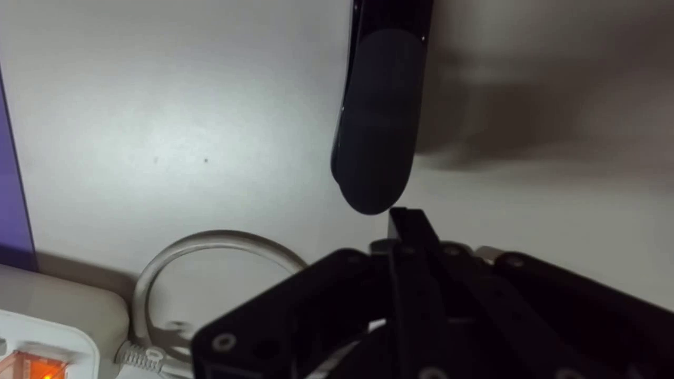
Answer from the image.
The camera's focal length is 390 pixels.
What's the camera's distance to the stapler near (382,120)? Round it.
approximately 0.17 meters
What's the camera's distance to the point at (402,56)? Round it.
approximately 0.17 meters
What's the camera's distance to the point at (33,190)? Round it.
approximately 0.25 meters
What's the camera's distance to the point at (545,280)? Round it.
approximately 0.11 meters
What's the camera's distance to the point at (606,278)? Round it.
approximately 0.28 meters
